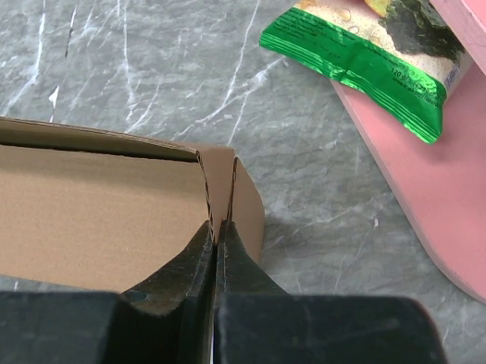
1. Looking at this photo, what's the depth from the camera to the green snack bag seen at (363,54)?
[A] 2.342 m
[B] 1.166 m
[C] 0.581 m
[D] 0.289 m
[D] 0.289 m
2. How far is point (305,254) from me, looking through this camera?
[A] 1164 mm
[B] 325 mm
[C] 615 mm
[B] 325 mm
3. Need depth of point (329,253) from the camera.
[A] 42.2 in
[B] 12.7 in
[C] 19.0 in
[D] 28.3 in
[B] 12.7 in
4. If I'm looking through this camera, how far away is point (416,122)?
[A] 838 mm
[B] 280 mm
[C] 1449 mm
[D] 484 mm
[B] 280 mm
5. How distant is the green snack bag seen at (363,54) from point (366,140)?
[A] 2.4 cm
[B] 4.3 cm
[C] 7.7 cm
[C] 7.7 cm
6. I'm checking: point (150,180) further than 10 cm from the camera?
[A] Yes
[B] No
[A] Yes
